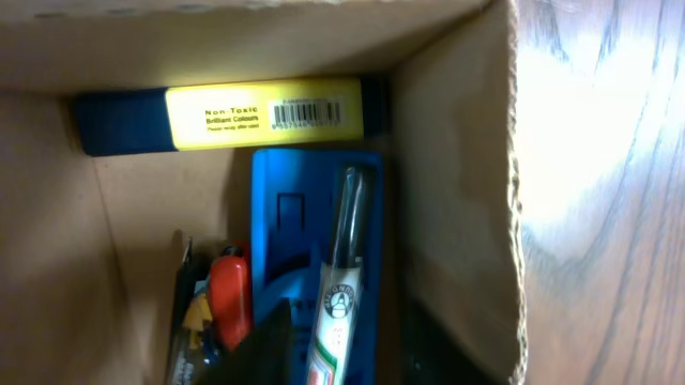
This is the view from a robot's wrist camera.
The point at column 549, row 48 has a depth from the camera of 6.2 inches.
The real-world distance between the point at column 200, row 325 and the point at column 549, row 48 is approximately 7.6 inches.
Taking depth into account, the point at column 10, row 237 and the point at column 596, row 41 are 9.5 inches apart.
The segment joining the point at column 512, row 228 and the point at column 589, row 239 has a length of 5.7 inches.
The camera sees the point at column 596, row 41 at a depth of 6.2 inches.
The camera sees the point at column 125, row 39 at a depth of 2.9 inches.
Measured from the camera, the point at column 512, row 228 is 2.7 inches away.
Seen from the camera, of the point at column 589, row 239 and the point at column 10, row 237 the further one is the point at column 589, row 239.
